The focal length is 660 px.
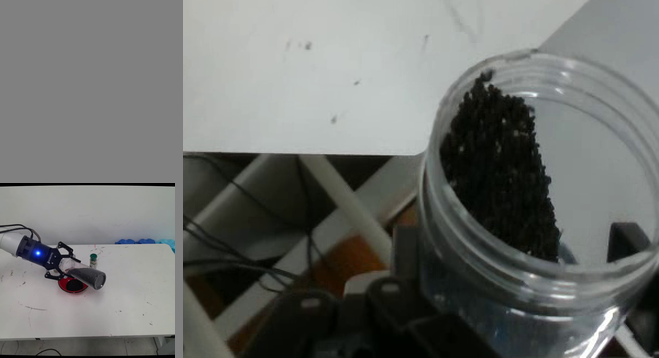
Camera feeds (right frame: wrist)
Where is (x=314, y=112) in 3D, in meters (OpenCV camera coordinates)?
(-0.084, -0.052, 0.524)

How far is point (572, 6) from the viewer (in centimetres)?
73.7

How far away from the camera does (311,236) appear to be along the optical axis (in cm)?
126.5

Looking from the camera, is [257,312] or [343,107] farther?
[257,312]

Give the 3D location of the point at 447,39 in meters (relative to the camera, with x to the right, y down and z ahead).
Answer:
(0.023, -0.122, 0.578)

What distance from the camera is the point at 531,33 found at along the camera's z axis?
28.44 inches

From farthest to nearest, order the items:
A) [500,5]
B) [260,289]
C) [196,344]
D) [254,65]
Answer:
[260,289]
[196,344]
[500,5]
[254,65]

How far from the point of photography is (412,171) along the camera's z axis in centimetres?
122.4

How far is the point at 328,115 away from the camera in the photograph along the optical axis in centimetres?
54.7

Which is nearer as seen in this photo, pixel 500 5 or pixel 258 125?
pixel 258 125

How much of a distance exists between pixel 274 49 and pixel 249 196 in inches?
38.56

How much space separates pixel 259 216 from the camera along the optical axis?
1.501 meters

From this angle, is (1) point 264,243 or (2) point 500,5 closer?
(2) point 500,5

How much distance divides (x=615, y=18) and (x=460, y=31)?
0.464 metres

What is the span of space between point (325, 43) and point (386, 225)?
946 millimetres

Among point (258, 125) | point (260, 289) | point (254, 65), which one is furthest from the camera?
point (260, 289)

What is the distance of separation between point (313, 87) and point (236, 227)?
1045 millimetres

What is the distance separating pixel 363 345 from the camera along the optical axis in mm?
135

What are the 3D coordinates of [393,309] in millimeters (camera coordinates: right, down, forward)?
(-5, 26, 132)

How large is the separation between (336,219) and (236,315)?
300mm

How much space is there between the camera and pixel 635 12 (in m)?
0.936

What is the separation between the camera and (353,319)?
0.454 feet

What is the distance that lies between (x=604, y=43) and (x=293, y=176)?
74.0 cm
